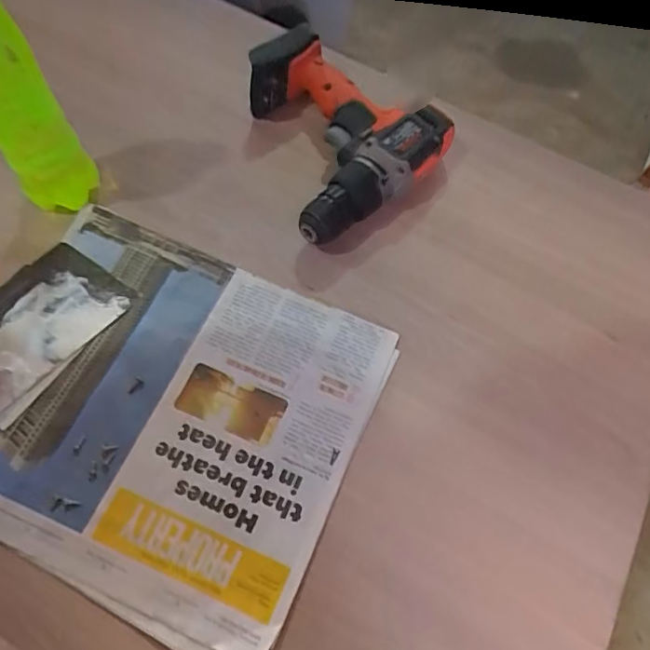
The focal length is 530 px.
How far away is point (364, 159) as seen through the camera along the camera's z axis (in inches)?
18.15

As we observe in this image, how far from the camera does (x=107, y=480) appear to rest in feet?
1.297

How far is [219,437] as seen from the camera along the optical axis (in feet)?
1.336

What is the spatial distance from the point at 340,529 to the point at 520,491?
146mm

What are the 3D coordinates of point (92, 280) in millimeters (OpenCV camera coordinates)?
(-200, -38, 454)

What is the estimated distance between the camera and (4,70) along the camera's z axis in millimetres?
370

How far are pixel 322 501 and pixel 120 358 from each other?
197 millimetres

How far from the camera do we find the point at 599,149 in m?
1.770

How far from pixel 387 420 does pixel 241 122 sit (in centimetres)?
36.4

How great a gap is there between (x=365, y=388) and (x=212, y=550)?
0.550ft

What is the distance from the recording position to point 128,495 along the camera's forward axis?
39.1cm

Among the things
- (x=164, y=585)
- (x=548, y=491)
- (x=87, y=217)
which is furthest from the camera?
(x=87, y=217)

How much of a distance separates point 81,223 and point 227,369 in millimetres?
197

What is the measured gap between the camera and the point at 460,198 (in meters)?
0.513

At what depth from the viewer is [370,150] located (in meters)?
0.476

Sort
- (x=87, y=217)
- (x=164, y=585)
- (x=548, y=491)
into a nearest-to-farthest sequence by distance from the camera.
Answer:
1. (x=164, y=585)
2. (x=548, y=491)
3. (x=87, y=217)

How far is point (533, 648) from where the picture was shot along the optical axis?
0.366m

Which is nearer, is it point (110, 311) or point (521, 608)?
point (521, 608)

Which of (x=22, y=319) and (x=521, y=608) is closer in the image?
(x=521, y=608)

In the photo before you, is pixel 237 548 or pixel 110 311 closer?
pixel 237 548

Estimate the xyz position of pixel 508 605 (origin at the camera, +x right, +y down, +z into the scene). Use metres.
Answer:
(0.132, 0.202, 0.379)

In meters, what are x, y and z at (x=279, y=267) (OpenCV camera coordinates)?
(-0.043, -0.054, 0.500)

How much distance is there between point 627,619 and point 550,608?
0.868 metres
